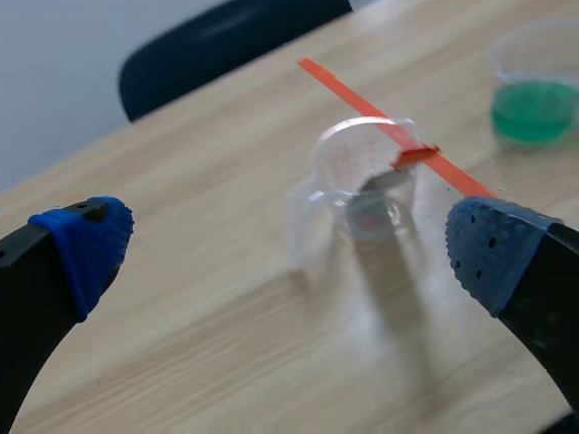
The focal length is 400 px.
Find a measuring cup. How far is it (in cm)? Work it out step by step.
Position in the image: (534, 106)
Endpoints: (535, 23), (535, 143)
Apparent size = 143 - 23 = 120 px
Actual size ≈ 12.1 cm
Depth = focal length * actual size / apparent size = 400 * 12.1 / 120 = 40.3 cm
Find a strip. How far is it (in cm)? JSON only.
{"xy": [449, 172], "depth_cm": 40.7}
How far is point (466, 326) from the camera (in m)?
0.308
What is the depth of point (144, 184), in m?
0.538
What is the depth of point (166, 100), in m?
0.670
